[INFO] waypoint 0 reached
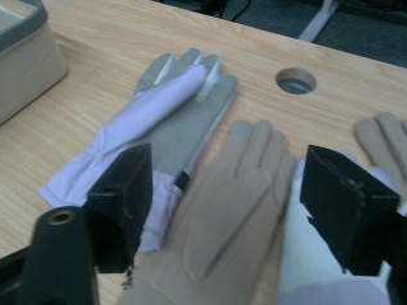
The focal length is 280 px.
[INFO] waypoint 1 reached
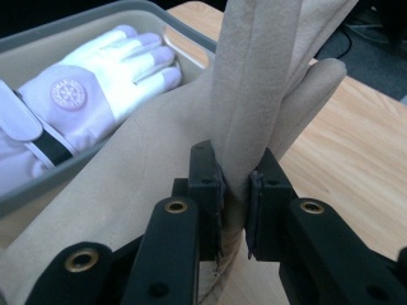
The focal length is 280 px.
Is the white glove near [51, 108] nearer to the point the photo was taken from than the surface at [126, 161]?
No
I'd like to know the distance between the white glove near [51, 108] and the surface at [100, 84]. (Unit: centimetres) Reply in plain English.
It's about 5.0cm.
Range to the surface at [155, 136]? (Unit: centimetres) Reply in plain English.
The camera is 11.2cm from the surface at [155, 136].
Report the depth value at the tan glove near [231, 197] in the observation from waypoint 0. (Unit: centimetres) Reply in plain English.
Around 23.7cm.
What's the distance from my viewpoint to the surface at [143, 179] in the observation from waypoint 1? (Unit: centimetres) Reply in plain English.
Estimated at 10.7cm.
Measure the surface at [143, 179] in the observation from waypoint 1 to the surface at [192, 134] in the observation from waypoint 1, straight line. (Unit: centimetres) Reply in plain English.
Approximately 2.6cm.
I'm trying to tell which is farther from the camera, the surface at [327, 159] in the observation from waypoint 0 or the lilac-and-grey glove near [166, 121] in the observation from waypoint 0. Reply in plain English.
The lilac-and-grey glove near [166, 121] in the observation from waypoint 0 is the farther one.
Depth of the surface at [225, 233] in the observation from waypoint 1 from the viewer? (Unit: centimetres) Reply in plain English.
9.3cm, roughly.
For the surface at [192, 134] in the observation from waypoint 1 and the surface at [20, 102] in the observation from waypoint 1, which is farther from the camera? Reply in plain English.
The more distant is the surface at [20, 102] in the observation from waypoint 1.
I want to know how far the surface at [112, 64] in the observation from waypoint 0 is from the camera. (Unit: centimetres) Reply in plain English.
About 37.7cm.
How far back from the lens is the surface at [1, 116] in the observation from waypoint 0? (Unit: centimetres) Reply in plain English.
It's 31.2cm away.
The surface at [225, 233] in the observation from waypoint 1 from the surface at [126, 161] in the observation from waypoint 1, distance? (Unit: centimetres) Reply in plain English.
I get 4.8cm.
